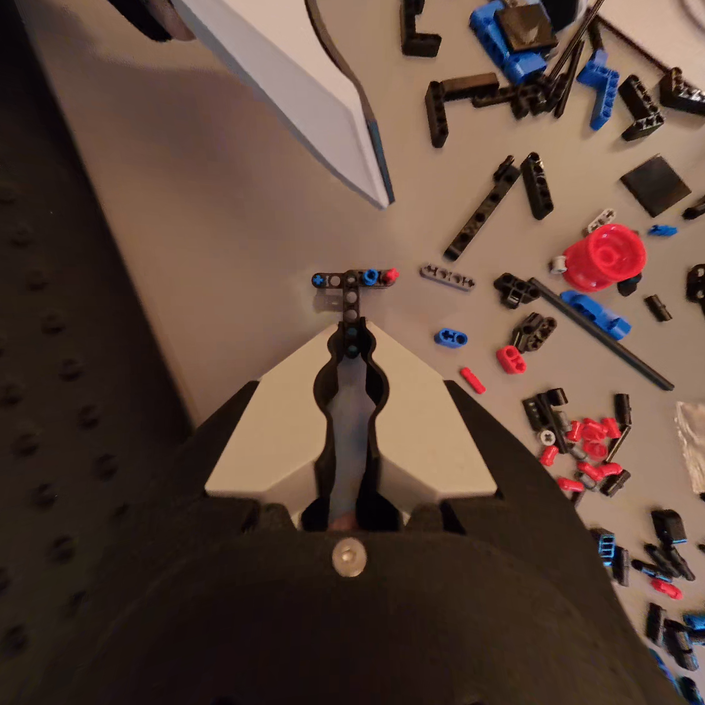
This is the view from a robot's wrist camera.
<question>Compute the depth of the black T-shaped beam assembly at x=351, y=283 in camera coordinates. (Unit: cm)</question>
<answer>14.0</answer>
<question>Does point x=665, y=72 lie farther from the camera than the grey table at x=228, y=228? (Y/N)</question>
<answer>Y</answer>
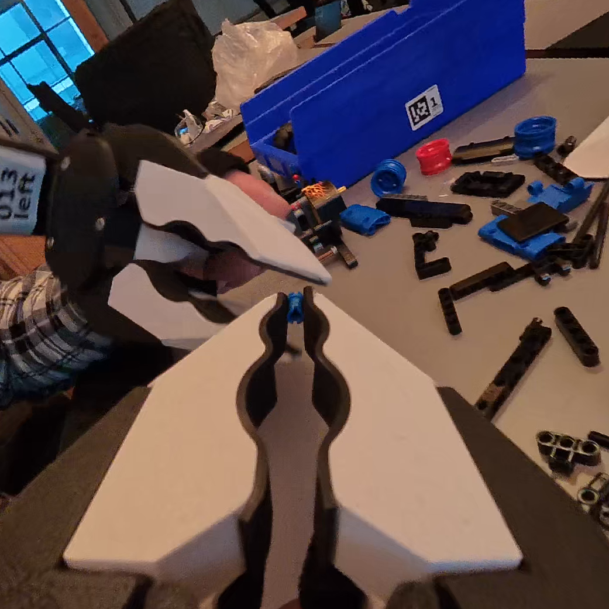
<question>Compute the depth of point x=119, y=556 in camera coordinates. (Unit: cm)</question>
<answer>6.1</answer>
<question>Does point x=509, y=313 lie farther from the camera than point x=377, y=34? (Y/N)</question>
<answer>N</answer>
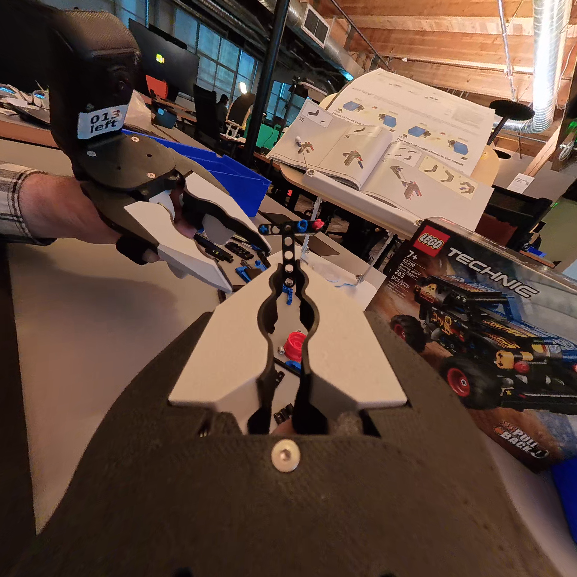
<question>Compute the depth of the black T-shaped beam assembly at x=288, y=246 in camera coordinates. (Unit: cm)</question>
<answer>14.3</answer>
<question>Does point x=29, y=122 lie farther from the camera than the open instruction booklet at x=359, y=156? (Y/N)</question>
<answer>Y</answer>
